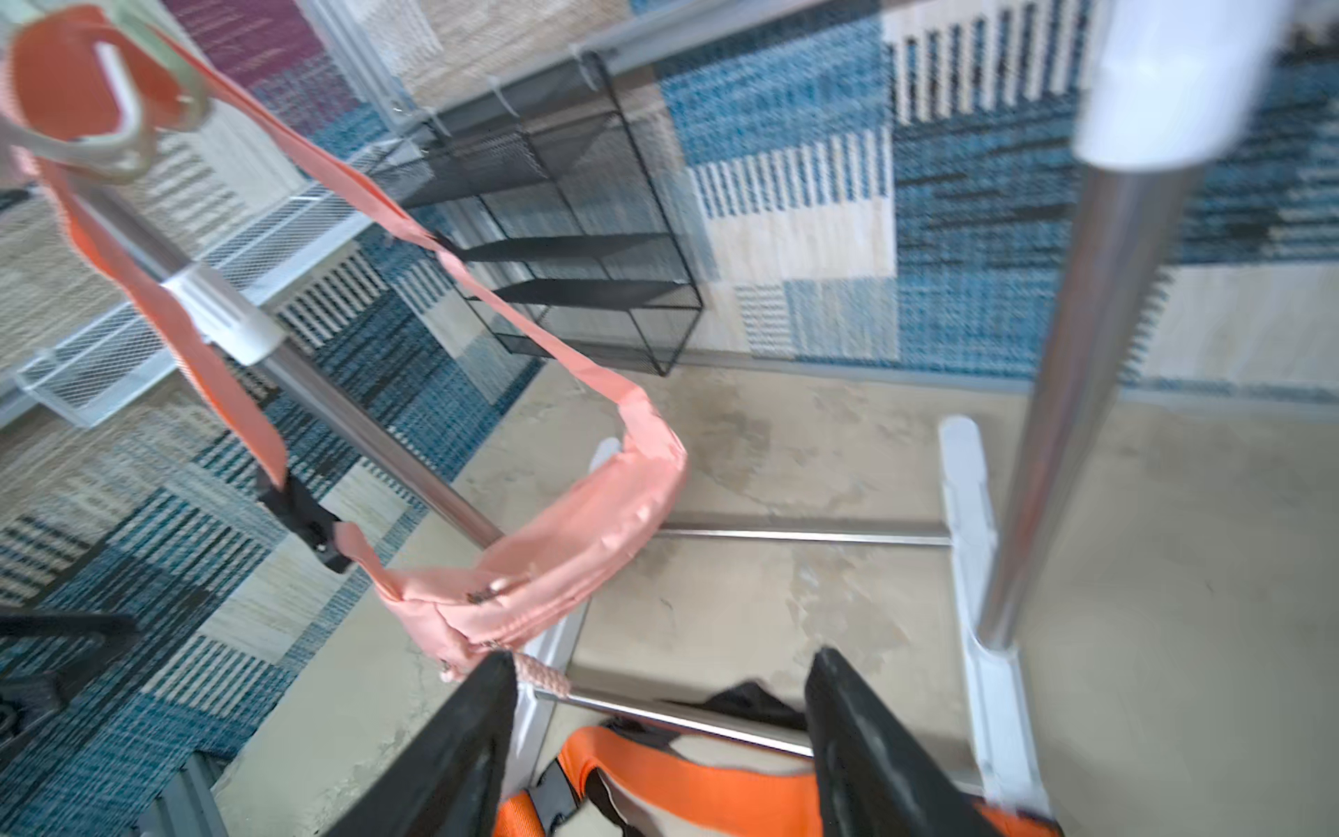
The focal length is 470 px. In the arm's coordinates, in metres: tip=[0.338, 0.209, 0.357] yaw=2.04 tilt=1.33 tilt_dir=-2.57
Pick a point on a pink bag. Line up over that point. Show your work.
Pink bag: pixel (467, 612)
Where the gripper would land: below the image
Gap right in the image ≈ -0.181 m
Gap up in the image ≈ 0.105 m
Image right, in the arm's axes = (cos(yaw), sin(yaw)) = (cos(2.04), sin(2.04)) = (-0.452, 0.892)
Image up, in the arm's axes = (-sin(yaw), cos(yaw)) = (-0.892, -0.452)
Move = gap right × image right + gap up × image up = -0.181 × (-0.452, 0.892) + 0.105 × (-0.892, -0.452) = (-0.012, -0.209) m
Target = tip + move = (0.338, 0.209) + (-0.012, -0.209) = (0.326, 0.000) m
Distance to move = √((-0.012)² + (-0.209)²) = 0.209 m
Lined up to begin with (within 0.02 m)? 0.209 ≥ 0.02, so no
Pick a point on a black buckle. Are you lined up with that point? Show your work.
Black buckle: pixel (290, 501)
Where the gripper would land: below the image
Gap right in the image ≈ -0.210 m
Gap up in the image ≈ 0.113 m
Image right, in the arm's axes = (cos(yaw), sin(yaw)) = (cos(2.04), sin(2.04)) = (-0.452, 0.892)
Image up, in the arm's axes = (-sin(yaw), cos(yaw)) = (-0.892, -0.452)
Move = gap right × image right + gap up × image up = -0.210 × (-0.452, 0.892) + 0.113 × (-0.892, -0.452) = (-0.006, -0.238) m
Target = tip + move = (0.338, 0.209) + (-0.006, -0.238) = (0.332, -0.029) m
Distance to move = √((-0.006)² + (-0.238)²) = 0.238 m
Lined up (within 0.02 m)? 0.238 ≥ 0.02, so no
